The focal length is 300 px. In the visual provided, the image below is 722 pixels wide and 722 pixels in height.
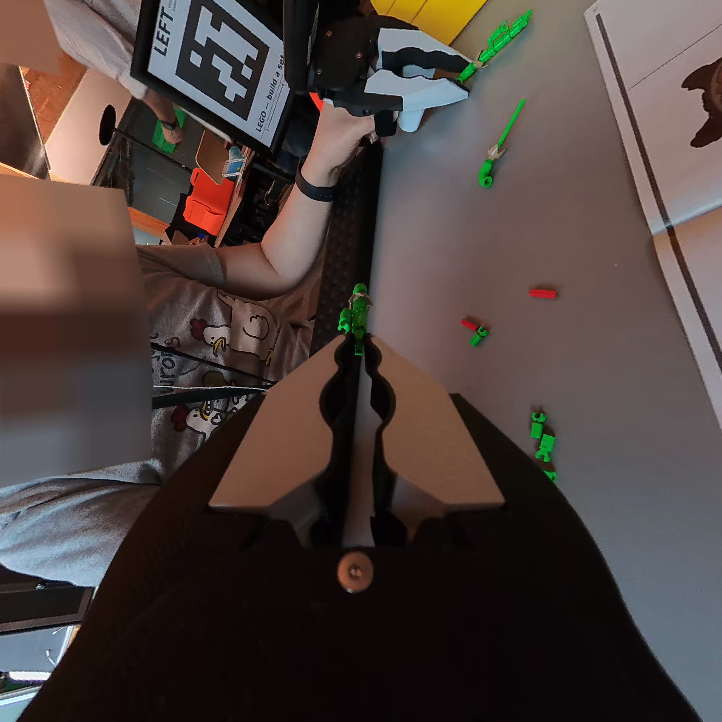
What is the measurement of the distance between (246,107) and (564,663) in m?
0.97

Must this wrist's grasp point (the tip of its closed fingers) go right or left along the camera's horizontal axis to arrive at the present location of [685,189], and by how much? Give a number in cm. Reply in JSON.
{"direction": "right", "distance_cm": 15.3}

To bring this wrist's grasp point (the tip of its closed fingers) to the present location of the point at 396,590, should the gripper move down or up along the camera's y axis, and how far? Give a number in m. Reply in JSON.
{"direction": "down", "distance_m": 0.050}

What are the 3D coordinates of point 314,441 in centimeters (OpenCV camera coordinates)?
(-1.2, 2.1, 7.9)

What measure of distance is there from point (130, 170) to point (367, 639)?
690.6 cm

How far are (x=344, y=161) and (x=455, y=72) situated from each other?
15.3 cm

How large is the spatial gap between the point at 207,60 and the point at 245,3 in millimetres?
131

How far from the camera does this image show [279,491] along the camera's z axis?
0.07 metres

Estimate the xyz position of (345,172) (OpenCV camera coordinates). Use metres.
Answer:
(-0.024, -0.286, 0.460)

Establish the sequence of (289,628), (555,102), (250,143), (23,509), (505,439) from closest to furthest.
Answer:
1. (289,628)
2. (505,439)
3. (555,102)
4. (23,509)
5. (250,143)

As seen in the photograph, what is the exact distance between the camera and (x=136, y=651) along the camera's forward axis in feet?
0.14

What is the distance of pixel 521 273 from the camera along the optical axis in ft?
0.67

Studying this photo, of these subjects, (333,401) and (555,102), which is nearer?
(333,401)

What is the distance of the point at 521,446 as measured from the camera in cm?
17.5

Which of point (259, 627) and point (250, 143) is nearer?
point (259, 627)

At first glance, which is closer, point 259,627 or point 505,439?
point 259,627

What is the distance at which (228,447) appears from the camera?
0.08m

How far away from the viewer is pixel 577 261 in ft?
0.58

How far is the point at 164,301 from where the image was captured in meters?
0.41

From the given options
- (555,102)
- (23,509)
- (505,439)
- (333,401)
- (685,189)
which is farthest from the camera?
(23,509)

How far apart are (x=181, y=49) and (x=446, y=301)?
825 mm

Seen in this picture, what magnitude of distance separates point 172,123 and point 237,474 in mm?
2447

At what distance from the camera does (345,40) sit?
304mm

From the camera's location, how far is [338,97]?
0.31m

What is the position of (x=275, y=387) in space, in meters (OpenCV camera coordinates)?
(-0.028, 0.008, 0.098)

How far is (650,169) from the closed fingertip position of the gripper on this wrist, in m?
0.17

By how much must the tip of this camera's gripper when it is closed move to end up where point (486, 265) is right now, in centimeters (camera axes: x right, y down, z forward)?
(9.7, -5.9, 7.6)
